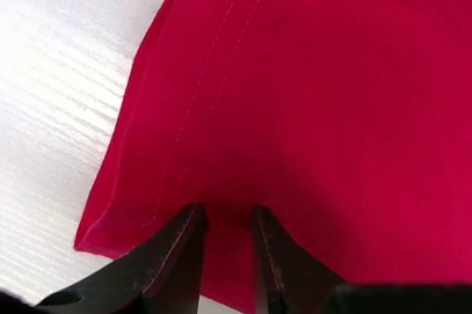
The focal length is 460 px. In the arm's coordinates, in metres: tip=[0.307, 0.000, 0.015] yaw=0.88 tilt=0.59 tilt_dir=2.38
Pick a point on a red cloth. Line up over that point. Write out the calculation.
Red cloth: at (379, 57)
Spot straight below the gripper: (227, 211)
Offset right in the image ≈ 0.047 m
Offset up in the image ≈ 0.050 m
Image right, in the arm's axes = (cos(yaw), sin(yaw)) = (cos(0.88), sin(0.88)) = (0.637, 0.771)
Image up, in the arm's axes = (-sin(yaw), cos(yaw)) = (-0.771, 0.637)
Move = offset right × image right + offset up × image up = 0.047 × (0.637, 0.771) + 0.050 × (-0.771, 0.637) = (-0.009, 0.068) m
Target = tip + move = (0.307, 0.000) + (-0.009, 0.068) = (0.298, 0.068) m
Length of the move = √((-0.009)² + 0.068²) = 0.069 m
Already lined up (within 0.02 m)? 0.069 ≥ 0.02, so no
